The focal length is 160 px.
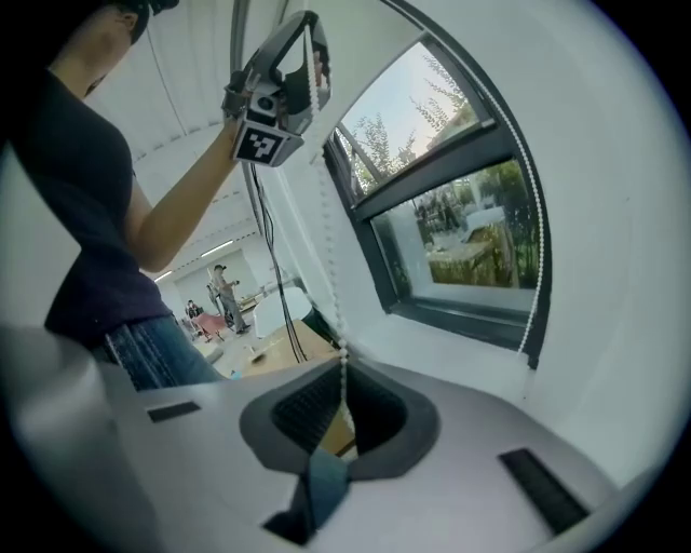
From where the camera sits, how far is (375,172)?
2.699 ft

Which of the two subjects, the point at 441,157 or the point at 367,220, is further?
the point at 367,220

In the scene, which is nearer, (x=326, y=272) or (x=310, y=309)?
(x=326, y=272)

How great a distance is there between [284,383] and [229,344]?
13.447ft

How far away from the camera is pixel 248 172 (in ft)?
7.23

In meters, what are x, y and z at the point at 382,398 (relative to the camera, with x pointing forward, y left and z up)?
(0.070, -0.018, -0.060)

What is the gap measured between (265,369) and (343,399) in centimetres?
79.1

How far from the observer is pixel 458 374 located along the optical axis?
1.407 ft

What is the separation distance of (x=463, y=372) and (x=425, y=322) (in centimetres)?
31.8

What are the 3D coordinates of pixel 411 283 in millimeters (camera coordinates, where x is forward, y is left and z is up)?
(1047, -431, -36)

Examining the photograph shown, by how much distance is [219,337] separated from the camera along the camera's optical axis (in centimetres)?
337.5

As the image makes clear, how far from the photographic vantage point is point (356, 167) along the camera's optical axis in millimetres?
830

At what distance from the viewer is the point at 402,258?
1007mm

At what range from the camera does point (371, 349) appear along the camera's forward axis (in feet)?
2.42

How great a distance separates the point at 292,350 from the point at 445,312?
2.543 ft

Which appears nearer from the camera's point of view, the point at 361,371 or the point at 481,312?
the point at 361,371

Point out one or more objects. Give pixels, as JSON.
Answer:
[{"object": "bead chain", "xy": [343, 353]}, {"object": "window", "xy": [463, 228]}]

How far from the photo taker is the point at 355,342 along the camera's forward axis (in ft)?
2.81
